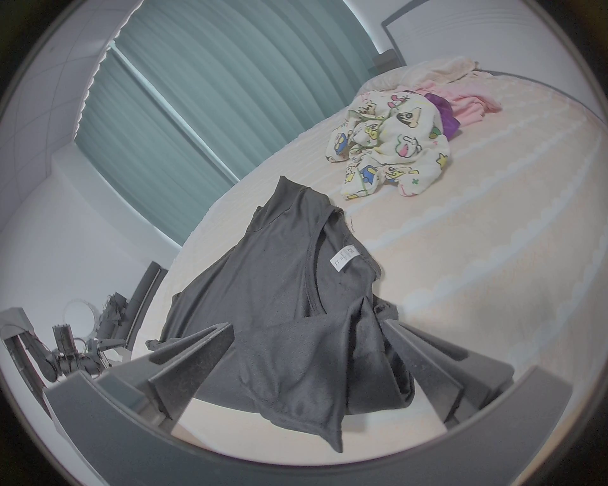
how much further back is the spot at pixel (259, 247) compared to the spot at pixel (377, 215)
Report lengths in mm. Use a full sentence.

Relative to the camera, the spot at pixel (259, 247) is deeper than the spot at pixel (377, 215) by 114 millimeters.

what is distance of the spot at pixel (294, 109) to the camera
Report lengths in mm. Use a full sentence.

The distance from the camera to the spot at pixel (294, 109) is 1175 millimeters.

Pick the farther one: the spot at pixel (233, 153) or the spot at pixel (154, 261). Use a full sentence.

Between the spot at pixel (233, 153) and the spot at pixel (154, 261), the object deeper in the scene is the spot at pixel (154, 261).

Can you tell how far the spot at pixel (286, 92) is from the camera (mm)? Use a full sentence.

The spot at pixel (286, 92) appears at a camera distance of 1074 millimeters.

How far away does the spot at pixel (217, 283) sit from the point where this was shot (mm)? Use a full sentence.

Relative to the camera, the spot at pixel (217, 283) sits at a depth of 336 millimeters.

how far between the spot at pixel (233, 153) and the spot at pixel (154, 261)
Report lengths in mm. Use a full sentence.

Taking depth into account, the spot at pixel (233, 153) and the spot at pixel (154, 261) are 1936 millimeters apart.

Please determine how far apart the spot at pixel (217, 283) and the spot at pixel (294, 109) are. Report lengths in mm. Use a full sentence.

Going straight from the spot at pixel (217, 283) to the spot at pixel (294, 109) covers 1510 millimeters.

